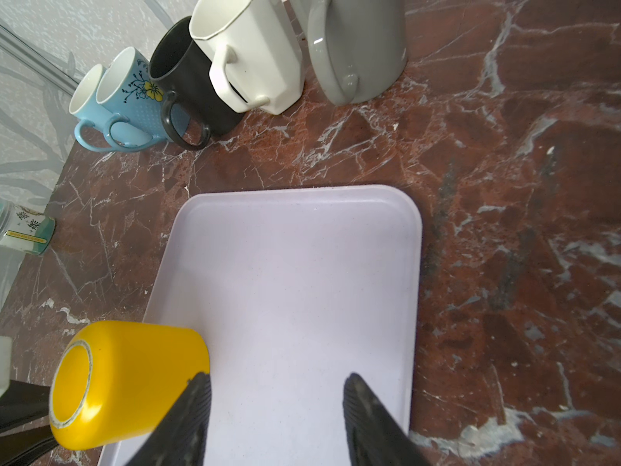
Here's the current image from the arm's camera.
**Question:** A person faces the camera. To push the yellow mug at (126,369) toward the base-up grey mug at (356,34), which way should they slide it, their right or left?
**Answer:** left

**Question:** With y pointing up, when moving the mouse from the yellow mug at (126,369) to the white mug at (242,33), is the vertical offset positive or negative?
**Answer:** positive

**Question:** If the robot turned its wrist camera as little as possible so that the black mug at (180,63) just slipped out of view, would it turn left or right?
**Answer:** right

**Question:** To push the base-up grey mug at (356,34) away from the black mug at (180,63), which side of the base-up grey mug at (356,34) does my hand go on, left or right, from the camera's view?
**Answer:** left

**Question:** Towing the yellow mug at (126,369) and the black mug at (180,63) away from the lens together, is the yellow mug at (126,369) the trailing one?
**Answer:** yes

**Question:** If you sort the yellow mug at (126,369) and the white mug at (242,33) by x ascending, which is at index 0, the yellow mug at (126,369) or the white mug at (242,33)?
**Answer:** the yellow mug

